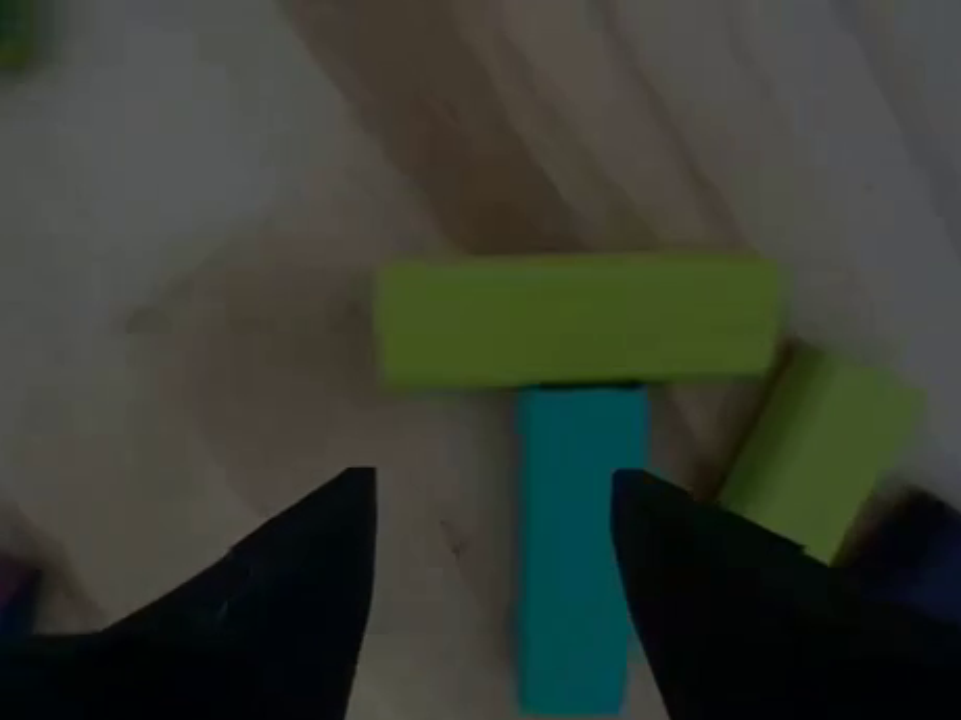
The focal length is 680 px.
Operator: would the yellow-green block located at 577,320 be more than 1.7 inches across
Answer yes or no.
Robot: no
Operator: Estimate depth: the yellow-green block located at 577,320. (in inches) Round it.
Robot: The range from the camera to the yellow-green block located at 577,320 is 5 inches.
Operator: Range to the cyan block located at 577,545, in inches? Round it.
Robot: From where the picture was taken, the cyan block located at 577,545 is about 5 inches away.
Operator: What's the as-the-crow-flies distance from the yellow-green block located at 577,320 to the cyan block located at 577,545, in inches? Round it.
Robot: The real-world distance between the yellow-green block located at 577,320 and the cyan block located at 577,545 is approximately 2 inches.
Operator: Longest side of the yellow-green block located at 577,320 — how long, in inches? Round it.
Robot: From one end to the other, the yellow-green block located at 577,320 is roughly 3 inches.
